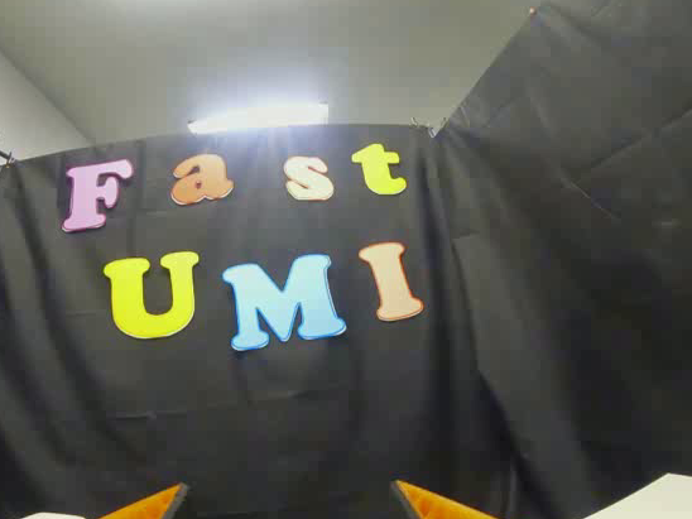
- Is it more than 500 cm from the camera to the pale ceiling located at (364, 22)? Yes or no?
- no
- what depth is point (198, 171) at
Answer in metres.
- The camera is 1.480 m from point (198, 171).
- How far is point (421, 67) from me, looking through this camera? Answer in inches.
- About 117.7 in.
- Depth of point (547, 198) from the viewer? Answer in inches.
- Approximately 40.3 in.
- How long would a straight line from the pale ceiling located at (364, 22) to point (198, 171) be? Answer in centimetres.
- Best guess: 200.3 cm.
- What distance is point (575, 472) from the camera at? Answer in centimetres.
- Around 77.9 cm.
